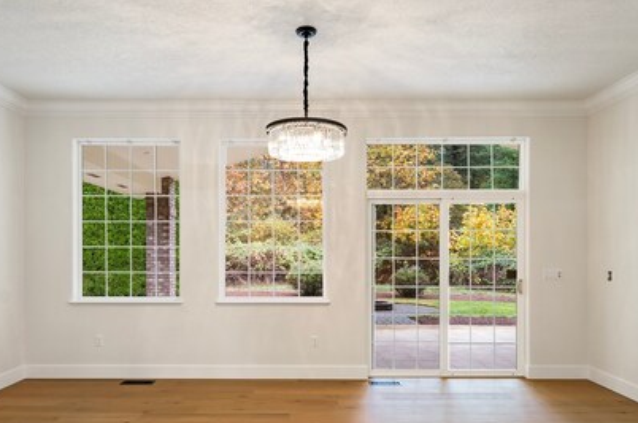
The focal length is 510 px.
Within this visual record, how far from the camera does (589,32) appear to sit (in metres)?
3.89

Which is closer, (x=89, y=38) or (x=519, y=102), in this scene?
(x=89, y=38)

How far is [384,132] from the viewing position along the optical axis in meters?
5.51

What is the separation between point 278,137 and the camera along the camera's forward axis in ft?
11.8

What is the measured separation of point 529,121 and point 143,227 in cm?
431

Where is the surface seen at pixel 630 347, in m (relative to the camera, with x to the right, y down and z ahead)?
(2.89, 1.27, 4.67)

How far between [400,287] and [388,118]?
1.82 metres

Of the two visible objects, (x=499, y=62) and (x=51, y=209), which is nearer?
(x=499, y=62)

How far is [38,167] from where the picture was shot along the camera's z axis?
543cm

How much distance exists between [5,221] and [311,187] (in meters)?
3.13

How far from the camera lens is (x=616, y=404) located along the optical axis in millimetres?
4395

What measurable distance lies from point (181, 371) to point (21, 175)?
2.69 meters

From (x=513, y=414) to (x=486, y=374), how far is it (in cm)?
131

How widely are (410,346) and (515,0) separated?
349cm

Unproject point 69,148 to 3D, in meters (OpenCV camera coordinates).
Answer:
(-2.68, -0.67, 5.46)

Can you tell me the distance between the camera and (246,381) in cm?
514

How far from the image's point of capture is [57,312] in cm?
527

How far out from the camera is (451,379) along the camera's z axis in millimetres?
5290

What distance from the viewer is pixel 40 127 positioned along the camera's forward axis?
5.46m

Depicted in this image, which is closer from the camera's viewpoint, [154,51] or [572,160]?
[154,51]

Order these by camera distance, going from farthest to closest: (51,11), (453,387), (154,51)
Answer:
1. (453,387)
2. (154,51)
3. (51,11)

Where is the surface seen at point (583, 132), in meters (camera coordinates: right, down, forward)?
(2.81, -0.83, 5.58)

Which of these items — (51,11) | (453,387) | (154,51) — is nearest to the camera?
(51,11)
